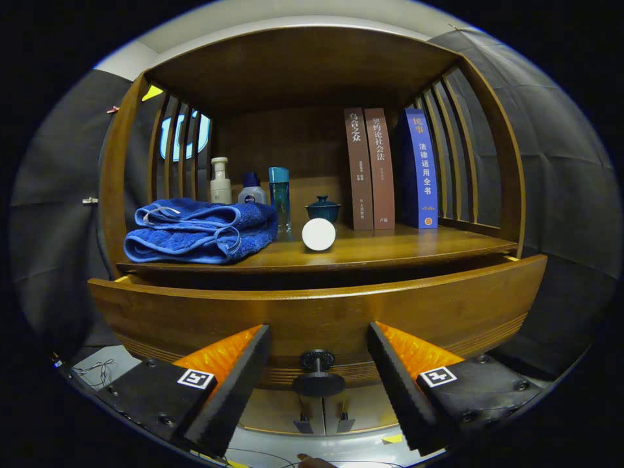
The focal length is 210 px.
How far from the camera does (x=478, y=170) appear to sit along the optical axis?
23.80 inches

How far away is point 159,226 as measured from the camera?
205mm

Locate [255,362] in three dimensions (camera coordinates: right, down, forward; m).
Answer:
(-0.032, 0.081, 0.095)

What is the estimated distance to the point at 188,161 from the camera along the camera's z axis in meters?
0.383

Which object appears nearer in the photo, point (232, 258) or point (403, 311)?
point (403, 311)

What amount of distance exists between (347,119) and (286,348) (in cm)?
40.1

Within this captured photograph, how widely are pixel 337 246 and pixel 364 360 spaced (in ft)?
0.501

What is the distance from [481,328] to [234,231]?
0.256m

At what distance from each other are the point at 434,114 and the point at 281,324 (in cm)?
50.1

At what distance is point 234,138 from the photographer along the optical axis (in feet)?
1.606

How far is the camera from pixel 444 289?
12.4cm

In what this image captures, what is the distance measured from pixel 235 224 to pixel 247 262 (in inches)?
1.88

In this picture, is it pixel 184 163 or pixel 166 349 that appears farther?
pixel 184 163

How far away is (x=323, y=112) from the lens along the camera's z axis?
18.64 inches

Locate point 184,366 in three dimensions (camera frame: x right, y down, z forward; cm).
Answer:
(-6.3, 7.3, 6.9)

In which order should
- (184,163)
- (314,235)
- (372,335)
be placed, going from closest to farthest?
(372,335)
(314,235)
(184,163)

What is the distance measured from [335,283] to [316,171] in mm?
390

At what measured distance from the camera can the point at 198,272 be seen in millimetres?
186

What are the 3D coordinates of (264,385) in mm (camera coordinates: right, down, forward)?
(-42, 145, 132)

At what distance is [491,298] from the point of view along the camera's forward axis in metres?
0.124

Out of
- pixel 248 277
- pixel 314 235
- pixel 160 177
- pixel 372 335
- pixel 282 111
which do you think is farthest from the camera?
pixel 282 111

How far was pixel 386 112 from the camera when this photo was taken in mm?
466
